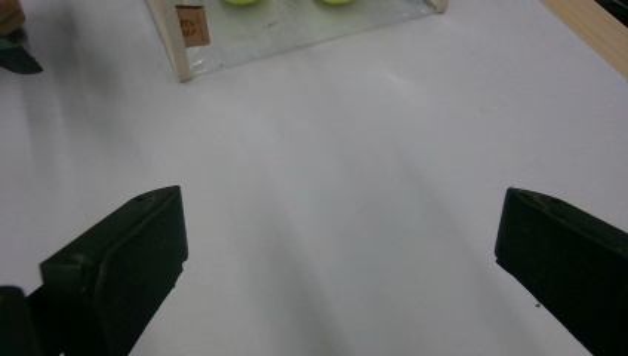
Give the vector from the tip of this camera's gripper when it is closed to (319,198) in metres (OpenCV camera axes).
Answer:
(-0.005, 0.007, 0.100)

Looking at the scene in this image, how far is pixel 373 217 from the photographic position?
208 mm

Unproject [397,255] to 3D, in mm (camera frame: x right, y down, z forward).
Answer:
(52, 48, 198)

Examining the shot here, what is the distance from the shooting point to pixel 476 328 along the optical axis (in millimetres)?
183

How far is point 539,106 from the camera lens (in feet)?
0.850

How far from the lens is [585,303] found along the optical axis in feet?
0.218

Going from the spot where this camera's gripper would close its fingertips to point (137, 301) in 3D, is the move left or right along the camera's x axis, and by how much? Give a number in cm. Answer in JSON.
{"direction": "left", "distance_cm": 4.5}

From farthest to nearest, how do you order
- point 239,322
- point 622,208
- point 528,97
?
point 528,97 → point 622,208 → point 239,322

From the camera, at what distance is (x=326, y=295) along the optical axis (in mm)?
185

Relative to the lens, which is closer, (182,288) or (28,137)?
(182,288)

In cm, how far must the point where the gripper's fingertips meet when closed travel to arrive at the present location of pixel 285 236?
9.6

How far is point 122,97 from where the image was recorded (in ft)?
0.781

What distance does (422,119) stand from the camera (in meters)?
0.246

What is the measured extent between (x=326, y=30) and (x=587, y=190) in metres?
0.236

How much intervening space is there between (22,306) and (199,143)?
18.8cm

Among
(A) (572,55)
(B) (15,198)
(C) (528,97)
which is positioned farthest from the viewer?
(A) (572,55)

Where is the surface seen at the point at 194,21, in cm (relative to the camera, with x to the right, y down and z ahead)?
(-7.8, -10.3, 21.1)

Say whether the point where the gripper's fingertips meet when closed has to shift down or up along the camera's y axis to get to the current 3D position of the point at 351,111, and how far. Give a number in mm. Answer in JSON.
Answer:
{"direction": "up", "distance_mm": 56}

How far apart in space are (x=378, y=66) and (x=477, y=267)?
171 mm

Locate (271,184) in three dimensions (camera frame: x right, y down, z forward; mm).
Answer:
(-28, 5, 214)

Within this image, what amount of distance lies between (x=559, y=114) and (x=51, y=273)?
321 millimetres

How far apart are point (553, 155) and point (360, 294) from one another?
18.1 cm

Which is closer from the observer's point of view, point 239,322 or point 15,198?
point 239,322

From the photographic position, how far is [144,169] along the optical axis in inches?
8.40

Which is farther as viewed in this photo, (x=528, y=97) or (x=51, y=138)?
(x=528, y=97)

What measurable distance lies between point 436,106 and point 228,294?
202mm

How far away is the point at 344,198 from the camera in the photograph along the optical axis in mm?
213
